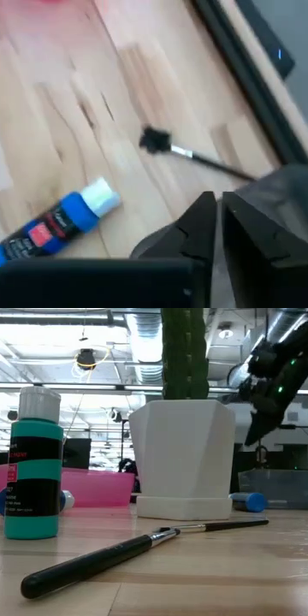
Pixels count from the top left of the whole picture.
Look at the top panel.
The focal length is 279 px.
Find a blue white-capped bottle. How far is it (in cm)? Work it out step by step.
Location: (51, 230)
Endpoints: (41, 214), (64, 246)
Span in pixels = √((64 − 41)² + (246 − 214)²) = 39 px
Physical span ≈ 3.0 cm
Depth = focal length × physical span / span in pixels = 279 × 3.0 / 39 = 21.5 cm
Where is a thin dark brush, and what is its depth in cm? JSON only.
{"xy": [194, 156], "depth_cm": 25.8}
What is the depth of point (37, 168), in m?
0.247
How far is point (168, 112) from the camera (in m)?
0.269
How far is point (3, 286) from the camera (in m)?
0.035
